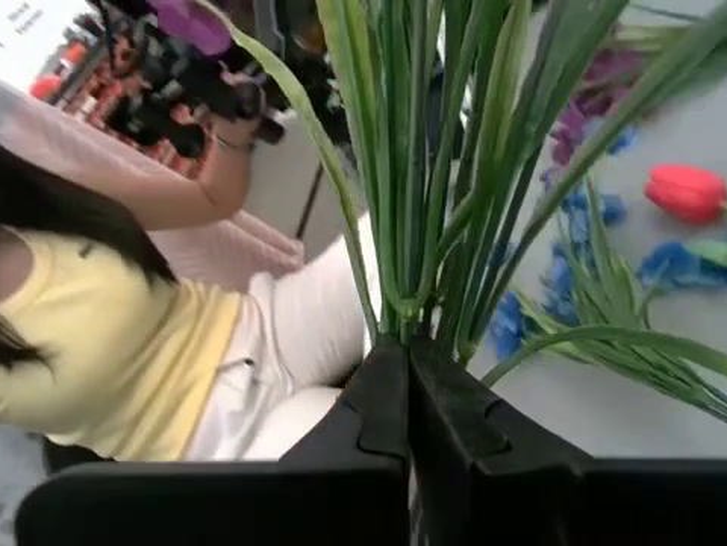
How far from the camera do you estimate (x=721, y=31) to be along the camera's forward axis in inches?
14.00

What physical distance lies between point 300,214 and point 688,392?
259.5 cm

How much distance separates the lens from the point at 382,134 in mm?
111

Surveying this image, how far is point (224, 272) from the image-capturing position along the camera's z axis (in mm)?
2078

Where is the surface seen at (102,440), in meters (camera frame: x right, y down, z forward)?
(-0.349, 0.224, 0.645)

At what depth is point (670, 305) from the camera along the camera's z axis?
292 mm

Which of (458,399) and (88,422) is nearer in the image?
(458,399)

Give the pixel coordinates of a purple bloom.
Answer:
(194, 18)

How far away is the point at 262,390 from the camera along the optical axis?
0.70 meters

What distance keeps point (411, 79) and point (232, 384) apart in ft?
2.10

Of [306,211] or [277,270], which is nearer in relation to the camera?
[277,270]

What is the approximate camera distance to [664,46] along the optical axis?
0.39 m

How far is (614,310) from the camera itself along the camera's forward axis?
1.009 feet

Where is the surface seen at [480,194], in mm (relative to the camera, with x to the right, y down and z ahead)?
(28, -18, 116)

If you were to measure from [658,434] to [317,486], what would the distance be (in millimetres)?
288

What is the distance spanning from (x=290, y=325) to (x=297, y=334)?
1.8cm

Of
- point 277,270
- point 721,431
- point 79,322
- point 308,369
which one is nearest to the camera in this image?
point 721,431

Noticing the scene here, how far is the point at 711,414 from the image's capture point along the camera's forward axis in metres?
0.25
